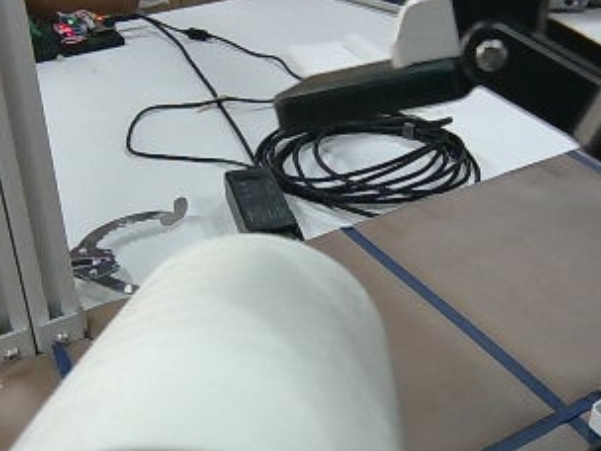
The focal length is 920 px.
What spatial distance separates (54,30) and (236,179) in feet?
1.539

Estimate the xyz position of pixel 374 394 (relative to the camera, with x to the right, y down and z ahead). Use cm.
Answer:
(1.3, 3.0, 16.2)

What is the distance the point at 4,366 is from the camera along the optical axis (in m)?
0.567

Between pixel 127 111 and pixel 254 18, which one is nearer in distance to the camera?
pixel 127 111

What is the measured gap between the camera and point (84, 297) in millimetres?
750

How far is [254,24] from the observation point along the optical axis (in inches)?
49.94

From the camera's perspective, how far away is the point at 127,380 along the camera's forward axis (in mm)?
142

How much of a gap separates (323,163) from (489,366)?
39.0cm

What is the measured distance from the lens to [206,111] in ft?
3.424

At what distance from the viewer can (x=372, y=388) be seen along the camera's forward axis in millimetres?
164

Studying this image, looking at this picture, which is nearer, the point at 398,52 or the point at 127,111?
the point at 398,52

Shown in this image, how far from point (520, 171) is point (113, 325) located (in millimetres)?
647

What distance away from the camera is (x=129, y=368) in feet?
0.480

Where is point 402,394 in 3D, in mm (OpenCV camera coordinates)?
(62, 103, 555)

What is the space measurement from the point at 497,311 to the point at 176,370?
50.4 cm

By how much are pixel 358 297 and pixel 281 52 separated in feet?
3.320

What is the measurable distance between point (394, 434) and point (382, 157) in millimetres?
802

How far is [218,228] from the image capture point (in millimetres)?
843

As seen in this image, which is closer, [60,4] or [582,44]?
[582,44]

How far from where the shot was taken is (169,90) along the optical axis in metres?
1.094

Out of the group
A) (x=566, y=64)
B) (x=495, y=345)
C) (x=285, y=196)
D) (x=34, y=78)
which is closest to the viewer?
(x=566, y=64)

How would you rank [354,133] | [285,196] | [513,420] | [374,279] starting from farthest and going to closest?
[354,133], [285,196], [374,279], [513,420]

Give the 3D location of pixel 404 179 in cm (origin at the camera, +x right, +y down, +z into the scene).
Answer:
(10.1, -4.5, 89.1)
